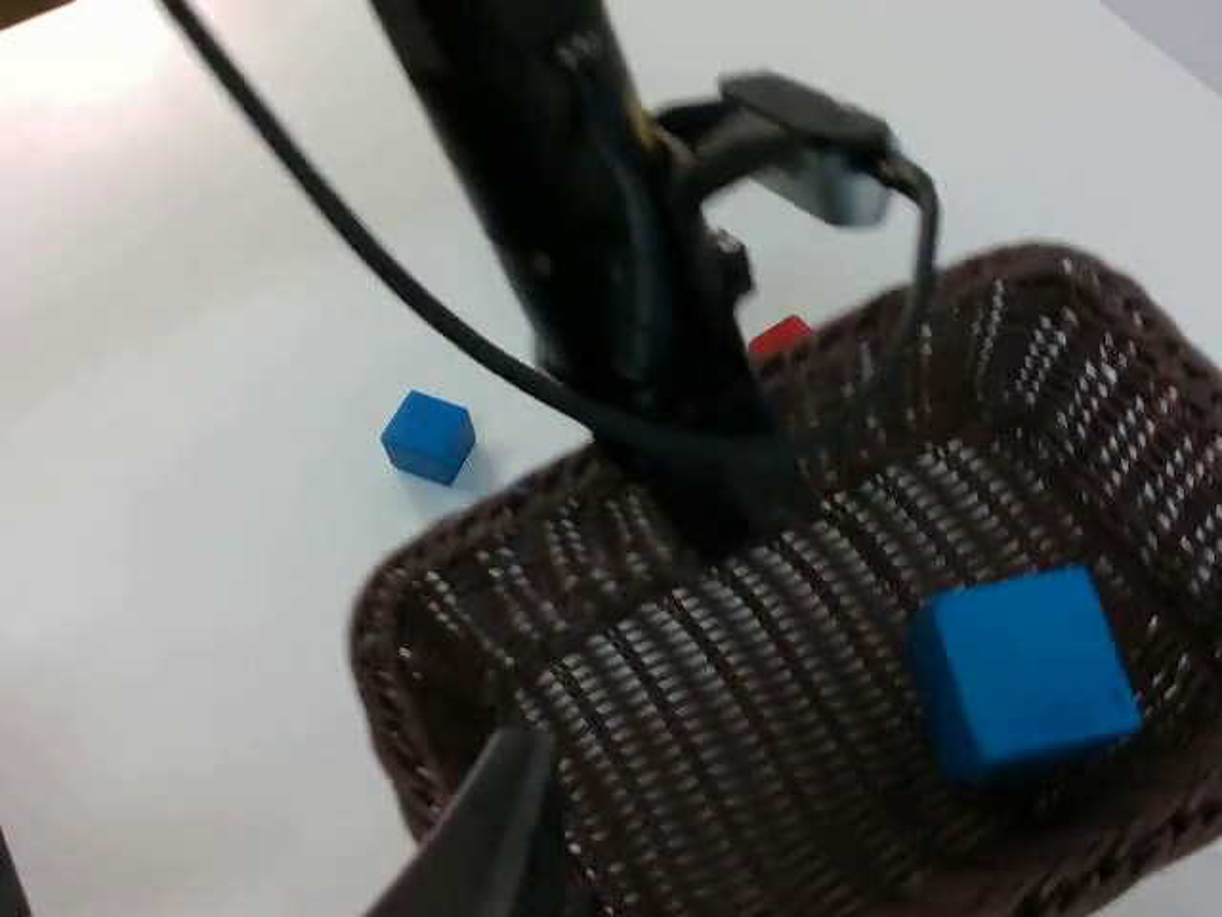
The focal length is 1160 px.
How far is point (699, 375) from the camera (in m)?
0.345
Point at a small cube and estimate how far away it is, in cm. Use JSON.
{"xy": [428, 434], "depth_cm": 51.3}
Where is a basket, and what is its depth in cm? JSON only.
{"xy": [478, 650], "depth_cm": 44.8}
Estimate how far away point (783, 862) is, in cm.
43.8
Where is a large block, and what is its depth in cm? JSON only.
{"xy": [1022, 673], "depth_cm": 41.3}
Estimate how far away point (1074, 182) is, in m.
0.614
